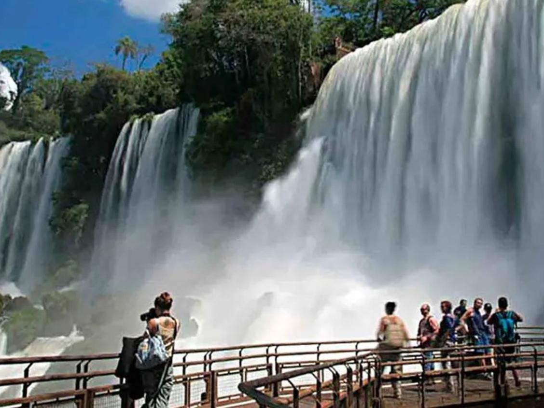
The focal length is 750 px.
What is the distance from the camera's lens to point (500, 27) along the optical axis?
25.1 meters

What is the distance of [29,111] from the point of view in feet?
258

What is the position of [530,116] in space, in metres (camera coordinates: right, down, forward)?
(8.14, -2.77, 23.61)

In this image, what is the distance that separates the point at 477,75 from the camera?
25.7 m

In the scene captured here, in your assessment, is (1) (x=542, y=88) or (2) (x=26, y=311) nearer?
(1) (x=542, y=88)

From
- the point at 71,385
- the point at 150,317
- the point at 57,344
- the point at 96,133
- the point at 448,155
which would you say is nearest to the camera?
the point at 150,317

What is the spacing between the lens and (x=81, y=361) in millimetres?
8280

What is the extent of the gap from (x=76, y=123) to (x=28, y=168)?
7.07m

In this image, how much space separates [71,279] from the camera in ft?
155

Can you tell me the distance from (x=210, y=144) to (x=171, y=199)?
5.30 m

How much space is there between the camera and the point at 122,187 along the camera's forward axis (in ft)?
146

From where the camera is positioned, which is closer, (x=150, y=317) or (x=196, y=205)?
(x=150, y=317)

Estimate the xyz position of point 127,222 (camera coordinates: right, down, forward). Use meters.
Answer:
(-8.54, 1.08, 44.06)

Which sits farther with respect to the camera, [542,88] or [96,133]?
[96,133]

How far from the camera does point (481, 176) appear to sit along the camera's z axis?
25.0 m

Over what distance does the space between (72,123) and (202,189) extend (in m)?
17.3

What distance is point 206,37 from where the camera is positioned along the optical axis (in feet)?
130

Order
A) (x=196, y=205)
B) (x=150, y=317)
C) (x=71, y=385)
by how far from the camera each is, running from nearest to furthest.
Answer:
(x=150, y=317) < (x=71, y=385) < (x=196, y=205)

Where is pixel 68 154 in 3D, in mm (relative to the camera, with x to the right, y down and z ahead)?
(-14542, -3515, 53314)

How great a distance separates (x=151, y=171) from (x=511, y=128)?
23441mm

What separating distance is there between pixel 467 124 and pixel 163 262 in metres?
20.1

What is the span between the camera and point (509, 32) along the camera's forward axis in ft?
81.1

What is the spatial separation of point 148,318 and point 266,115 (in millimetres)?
31408
